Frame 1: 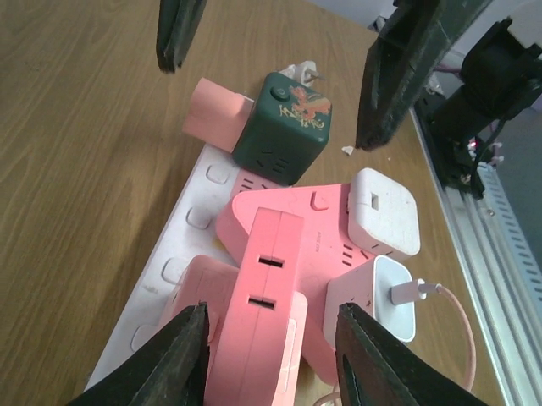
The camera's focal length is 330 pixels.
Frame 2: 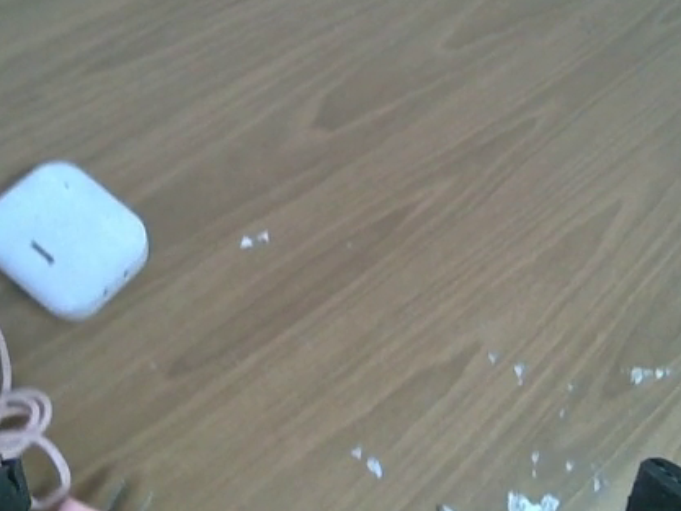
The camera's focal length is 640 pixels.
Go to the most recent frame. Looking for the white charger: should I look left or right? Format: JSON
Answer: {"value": "left"}
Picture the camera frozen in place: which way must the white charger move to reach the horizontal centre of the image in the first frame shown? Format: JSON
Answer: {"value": "left"}
